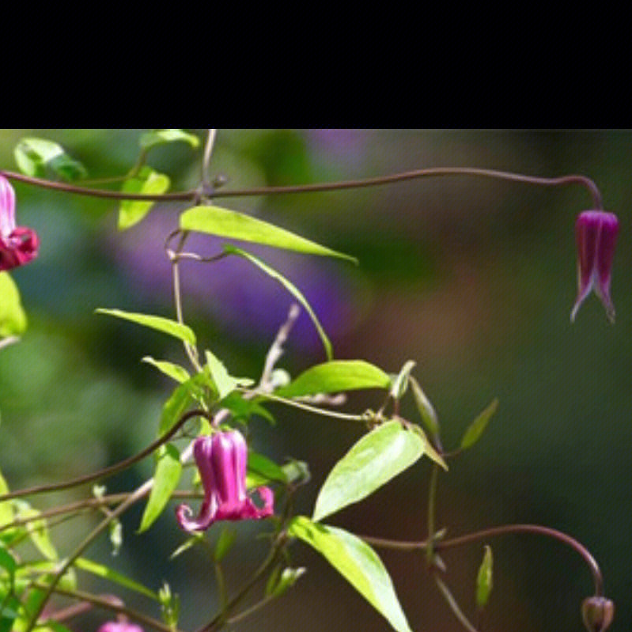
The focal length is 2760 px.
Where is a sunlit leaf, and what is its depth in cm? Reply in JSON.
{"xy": [249, 231], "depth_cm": 64.0}
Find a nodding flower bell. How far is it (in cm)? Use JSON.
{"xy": [596, 257], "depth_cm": 64.9}
